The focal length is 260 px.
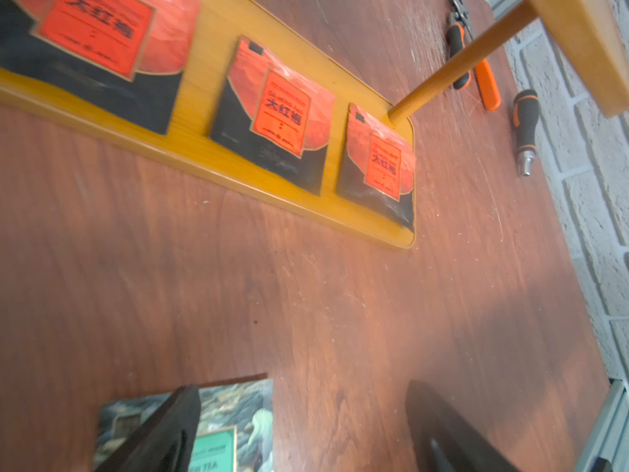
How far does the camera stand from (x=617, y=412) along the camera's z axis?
17.35 inches

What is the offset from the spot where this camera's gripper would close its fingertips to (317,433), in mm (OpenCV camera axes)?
(5, 61, 66)

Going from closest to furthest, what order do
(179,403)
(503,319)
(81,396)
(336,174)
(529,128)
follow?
(179,403) → (81,396) → (336,174) → (503,319) → (529,128)

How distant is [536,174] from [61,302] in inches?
25.24

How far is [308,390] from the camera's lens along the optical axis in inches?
6.41

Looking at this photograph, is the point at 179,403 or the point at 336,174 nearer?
the point at 179,403

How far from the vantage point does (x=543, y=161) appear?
0.561m

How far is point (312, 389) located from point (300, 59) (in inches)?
8.84

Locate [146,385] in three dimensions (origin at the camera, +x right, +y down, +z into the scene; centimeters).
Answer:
(-7.8, 6.5, 11.8)

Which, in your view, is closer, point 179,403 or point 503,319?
point 179,403

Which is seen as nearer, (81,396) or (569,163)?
(81,396)

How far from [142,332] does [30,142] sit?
96 millimetres

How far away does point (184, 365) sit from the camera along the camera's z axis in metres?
0.129

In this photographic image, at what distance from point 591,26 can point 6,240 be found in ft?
0.808

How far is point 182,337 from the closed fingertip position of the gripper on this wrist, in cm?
7.4

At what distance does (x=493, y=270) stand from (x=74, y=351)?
38.8cm

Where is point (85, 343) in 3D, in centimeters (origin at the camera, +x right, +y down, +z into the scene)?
(-10.0, 4.4, 11.0)

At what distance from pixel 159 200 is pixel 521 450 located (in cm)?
40.0

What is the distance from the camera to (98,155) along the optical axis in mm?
129

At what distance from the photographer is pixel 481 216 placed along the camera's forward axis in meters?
0.340

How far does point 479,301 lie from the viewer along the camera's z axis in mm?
294

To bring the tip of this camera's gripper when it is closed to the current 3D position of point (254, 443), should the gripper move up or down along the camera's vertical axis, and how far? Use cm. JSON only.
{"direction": "down", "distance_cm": 5.1}

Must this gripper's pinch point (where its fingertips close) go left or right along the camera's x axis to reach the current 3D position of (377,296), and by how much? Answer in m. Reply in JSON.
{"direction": "right", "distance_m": 0.053}

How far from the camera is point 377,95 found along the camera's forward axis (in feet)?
0.842

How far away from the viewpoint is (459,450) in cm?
6.3

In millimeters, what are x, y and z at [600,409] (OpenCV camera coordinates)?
(447, 253, 422)

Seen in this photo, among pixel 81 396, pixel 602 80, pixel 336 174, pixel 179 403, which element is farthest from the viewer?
pixel 336 174
